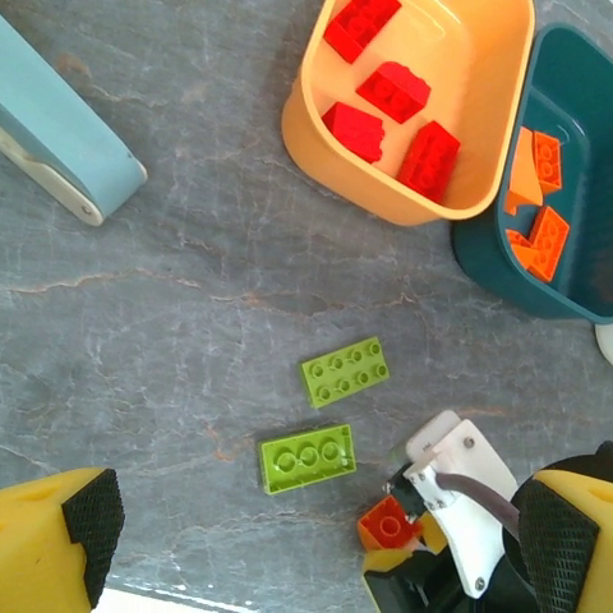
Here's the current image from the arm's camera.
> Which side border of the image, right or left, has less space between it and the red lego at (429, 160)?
right
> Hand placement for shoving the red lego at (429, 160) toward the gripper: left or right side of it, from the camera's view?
right
